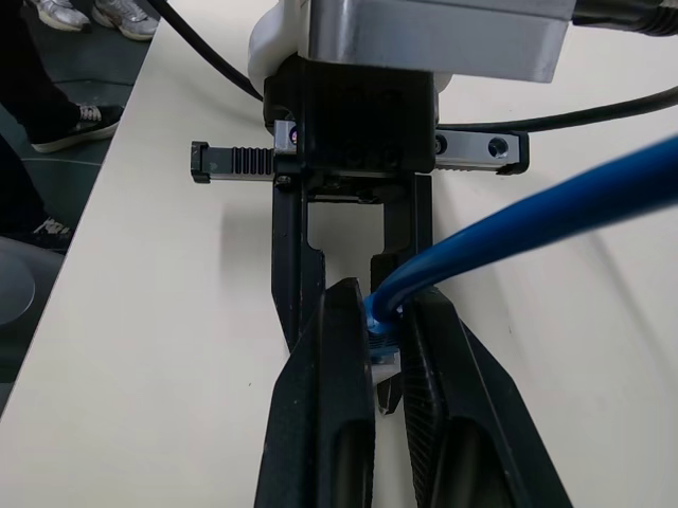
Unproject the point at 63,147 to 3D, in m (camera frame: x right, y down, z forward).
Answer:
(-0.718, -0.283, 1.093)

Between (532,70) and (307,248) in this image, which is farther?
(307,248)

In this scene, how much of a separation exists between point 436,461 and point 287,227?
2.98 inches

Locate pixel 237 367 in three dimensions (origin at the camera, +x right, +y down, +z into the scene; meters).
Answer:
(-0.033, 0.040, 0.145)

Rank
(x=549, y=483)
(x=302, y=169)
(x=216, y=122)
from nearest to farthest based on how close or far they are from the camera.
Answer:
(x=549, y=483) < (x=302, y=169) < (x=216, y=122)

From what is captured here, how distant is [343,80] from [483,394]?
83 millimetres

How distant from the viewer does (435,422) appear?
0.06m

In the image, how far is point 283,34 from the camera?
10.7 cm

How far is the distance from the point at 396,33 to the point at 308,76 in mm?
51

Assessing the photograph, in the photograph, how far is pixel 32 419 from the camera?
0.433 ft

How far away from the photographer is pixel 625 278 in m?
0.18

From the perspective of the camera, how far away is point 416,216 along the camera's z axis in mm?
125

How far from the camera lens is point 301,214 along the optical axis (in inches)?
4.75

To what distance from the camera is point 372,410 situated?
6.0 cm

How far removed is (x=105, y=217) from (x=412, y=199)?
0.416 ft

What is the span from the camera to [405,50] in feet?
0.21

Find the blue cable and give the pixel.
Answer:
(530, 206)

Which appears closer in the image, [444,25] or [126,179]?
[444,25]
